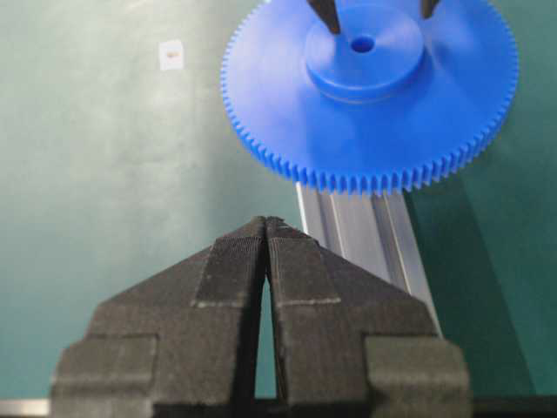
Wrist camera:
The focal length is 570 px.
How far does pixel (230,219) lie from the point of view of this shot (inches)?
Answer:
Close to 14.1 inches.
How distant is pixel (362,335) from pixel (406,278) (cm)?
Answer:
Straight line: 23.0 centimeters.
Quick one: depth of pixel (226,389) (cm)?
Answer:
I'd say 7.6 centimeters.
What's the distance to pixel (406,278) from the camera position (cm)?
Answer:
Approximately 30.6 centimeters.
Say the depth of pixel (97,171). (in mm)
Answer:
Close to 391 millimeters.
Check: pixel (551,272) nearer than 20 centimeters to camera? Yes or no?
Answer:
no
